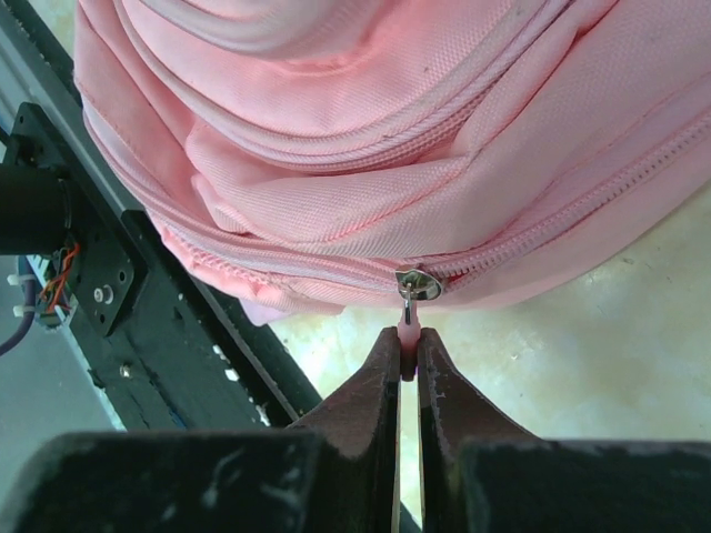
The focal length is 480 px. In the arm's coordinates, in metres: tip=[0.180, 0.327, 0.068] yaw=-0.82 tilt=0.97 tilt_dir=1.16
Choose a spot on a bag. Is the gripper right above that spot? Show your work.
Bag: at (341, 139)
Going straight down, the gripper lands at: (484, 318)
Offset right in the image ≈ 0.005 m, ignoring height (the point only appears left of the landing spot because of the viewpoint)
Offset up in the image ≈ 0.051 m
Image right, in the arm's axes = (cos(yaw), sin(yaw)) = (cos(-0.82), sin(-0.82)) = (0.682, -0.731)
Image up, in the arm's axes = (-sin(yaw), cos(yaw)) = (0.731, 0.682)
Move = offset right × image right + offset up × image up = 0.005 × (0.682, -0.731) + 0.051 × (0.731, 0.682) = (0.041, 0.031) m
New position = tip + move = (0.180, 0.327) + (0.041, 0.031) = (0.221, 0.358) m
Distance to move = √(0.041² + 0.031²) = 0.051 m
Lined up (within 0.02 m)? 0.051 ≥ 0.02, so no
